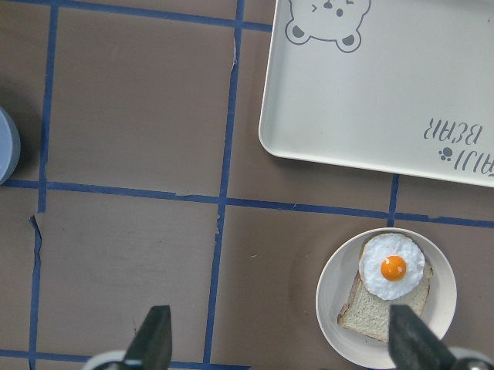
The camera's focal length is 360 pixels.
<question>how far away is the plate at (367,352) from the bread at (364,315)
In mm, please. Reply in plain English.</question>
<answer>The bread at (364,315) and the plate at (367,352) are 59 mm apart.</answer>
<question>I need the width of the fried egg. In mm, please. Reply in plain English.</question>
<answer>The breadth of the fried egg is about 90 mm.</answer>
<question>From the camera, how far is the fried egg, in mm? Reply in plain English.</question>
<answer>The fried egg lies at roughly 477 mm from the camera.</answer>
